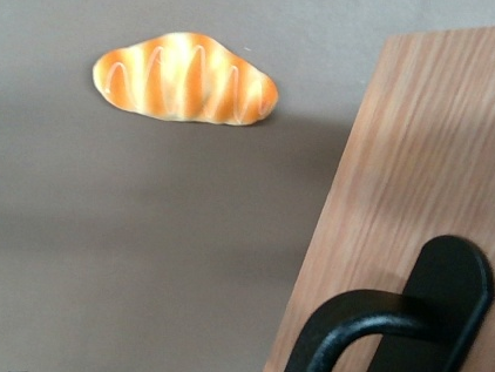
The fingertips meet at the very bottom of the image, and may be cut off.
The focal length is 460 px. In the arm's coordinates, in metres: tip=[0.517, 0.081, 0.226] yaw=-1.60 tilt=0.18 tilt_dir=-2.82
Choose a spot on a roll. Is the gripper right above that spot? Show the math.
Roll: pixel (185, 80)
Going straight down, the gripper lands at: (160, 184)
Gap right in the picture: about 0.021 m
Gap up in the picture: about 0.084 m
Picture right, in the arm's axes = (cos(yaw), sin(yaw)) = (cos(-1.60), sin(-1.60)) = (-0.029, -1.000)
Picture up, in the arm's axes = (-sin(yaw), cos(yaw)) = (1.000, -0.029)
Move = gap right * picture right + gap up * picture up = 0.021 * (-0.029, -1.000) + 0.084 * (1.000, -0.029) = (0.083, -0.023) m
Goal = tip + move = (0.517, 0.081) + (0.083, -0.023) = (0.600, 0.058) m
Distance to move = sqrt(0.083^2 + (-0.023)^2) = 0.086 m
Lined up (within 0.02 m)? 0.086 >= 0.02, so no
